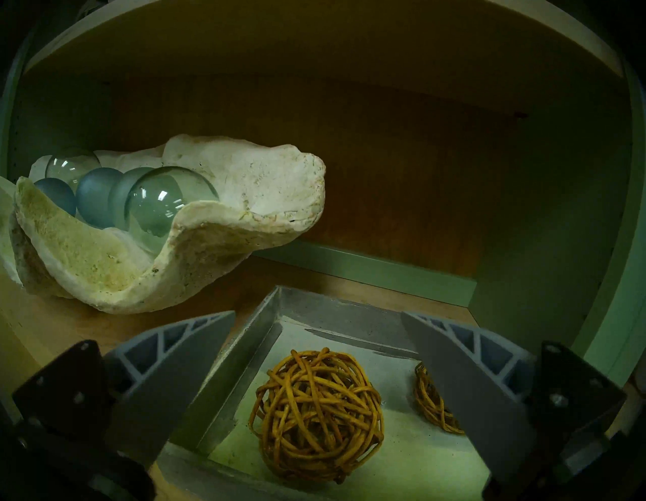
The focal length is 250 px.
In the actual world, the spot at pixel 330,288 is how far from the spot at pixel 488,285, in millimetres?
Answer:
Straight line: 259 mm.
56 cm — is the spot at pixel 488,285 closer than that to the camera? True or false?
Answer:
true
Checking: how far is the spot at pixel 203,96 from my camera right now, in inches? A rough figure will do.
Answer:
Roughly 17 in from the viewpoint.
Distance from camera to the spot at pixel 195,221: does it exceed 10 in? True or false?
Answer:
false
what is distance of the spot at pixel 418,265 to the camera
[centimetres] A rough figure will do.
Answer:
Close to 44 cm.
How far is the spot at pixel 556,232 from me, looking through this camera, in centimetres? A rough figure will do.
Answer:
About 23 cm.
